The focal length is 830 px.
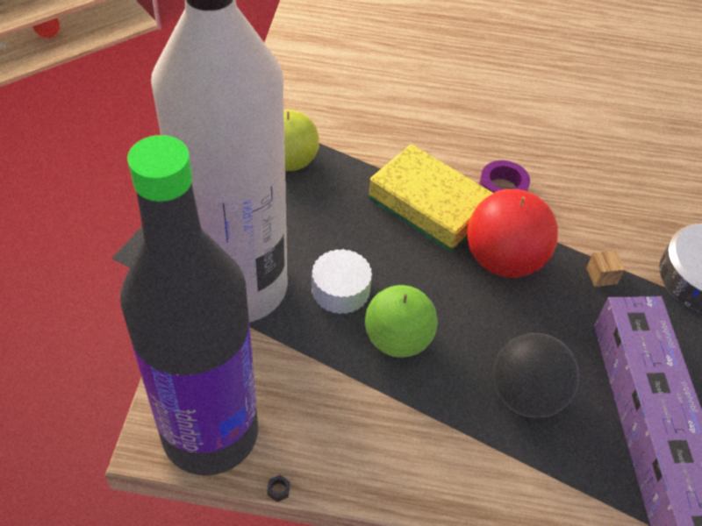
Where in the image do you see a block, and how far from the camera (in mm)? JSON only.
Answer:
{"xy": [605, 268], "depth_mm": 741}

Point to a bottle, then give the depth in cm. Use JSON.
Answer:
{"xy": [188, 320], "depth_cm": 47.4}

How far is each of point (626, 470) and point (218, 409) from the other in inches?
12.80

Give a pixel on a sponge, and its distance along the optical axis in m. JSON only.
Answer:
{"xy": [427, 196], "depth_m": 0.774}

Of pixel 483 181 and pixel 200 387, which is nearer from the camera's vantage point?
pixel 200 387

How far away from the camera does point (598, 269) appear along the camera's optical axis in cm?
74.5

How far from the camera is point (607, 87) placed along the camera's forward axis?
933 millimetres

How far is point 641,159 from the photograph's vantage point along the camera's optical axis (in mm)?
863

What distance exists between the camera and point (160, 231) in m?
0.436

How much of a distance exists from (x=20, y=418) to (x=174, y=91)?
3.910 feet

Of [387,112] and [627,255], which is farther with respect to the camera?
[387,112]

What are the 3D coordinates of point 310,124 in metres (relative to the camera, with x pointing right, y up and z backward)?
(-0.039, 0.134, -0.799)

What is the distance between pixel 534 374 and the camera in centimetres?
62.4

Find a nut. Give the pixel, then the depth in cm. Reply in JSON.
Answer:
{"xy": [275, 481], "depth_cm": 62.1}

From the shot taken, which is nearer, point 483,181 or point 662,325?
point 662,325

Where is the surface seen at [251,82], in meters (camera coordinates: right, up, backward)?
(-0.064, 0.115, -0.529)

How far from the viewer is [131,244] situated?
760mm

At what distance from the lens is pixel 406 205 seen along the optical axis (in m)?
0.772

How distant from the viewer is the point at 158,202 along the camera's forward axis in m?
0.419

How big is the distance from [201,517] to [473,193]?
0.911m

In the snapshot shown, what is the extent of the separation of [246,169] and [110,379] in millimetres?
1134
